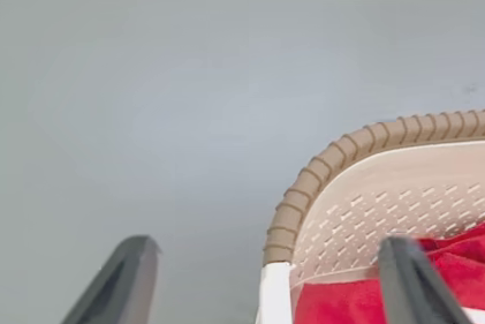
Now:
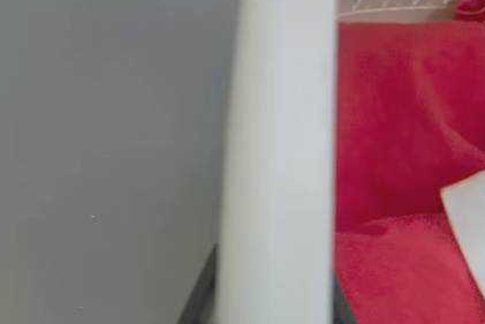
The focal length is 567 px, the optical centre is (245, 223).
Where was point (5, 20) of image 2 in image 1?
[91, 251]
